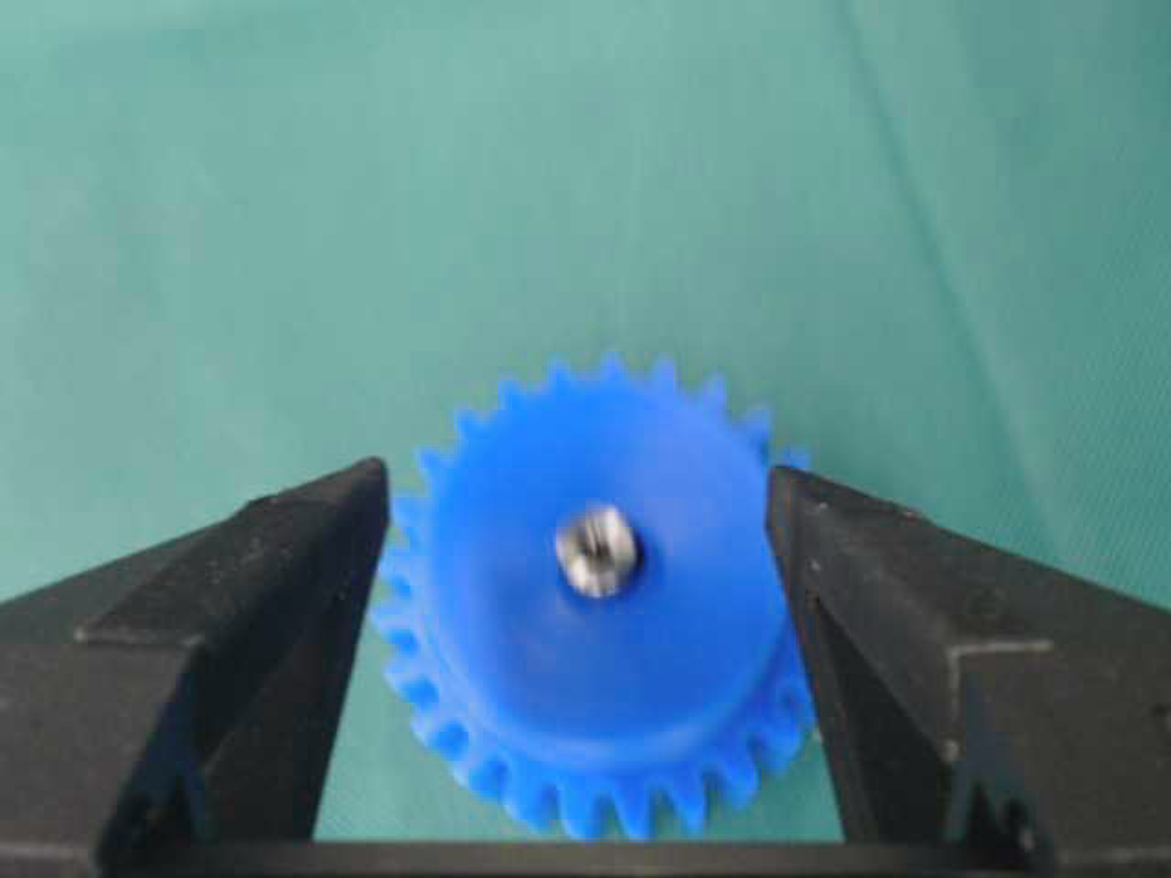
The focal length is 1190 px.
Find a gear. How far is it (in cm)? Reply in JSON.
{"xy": [604, 695], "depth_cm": 17.9}
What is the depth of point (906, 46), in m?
0.266
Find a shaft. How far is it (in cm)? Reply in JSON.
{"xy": [599, 551], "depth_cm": 18.4}
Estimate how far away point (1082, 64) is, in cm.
26.1
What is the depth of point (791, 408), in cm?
23.8
